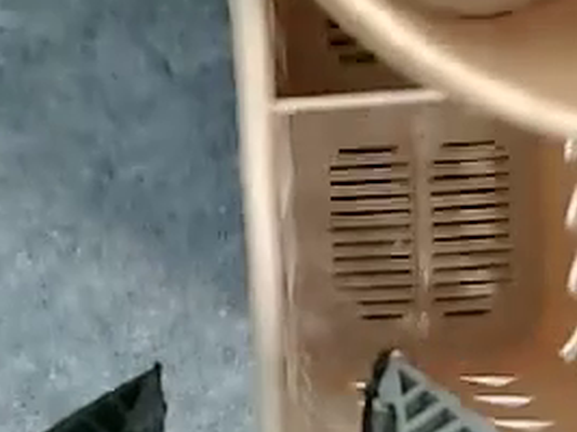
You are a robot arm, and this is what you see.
<question>Give me the depth of point column 446, row 124.</question>
<answer>10 inches</answer>
<question>From the camera, how far is point column 178, row 411?</question>
<answer>10 inches</answer>
<question>How much distance separates the camera from point column 424, row 396?</question>
<answer>5 inches</answer>
<question>Could you tell me how far apart point column 96, row 126 and point column 126, row 312 really are?</question>
<answer>2 inches</answer>
<question>the depth at point column 96, row 126?</question>
<answer>10 inches</answer>
<question>Please report the distance between the lens and point column 20, row 169.</question>
<answer>10 inches</answer>
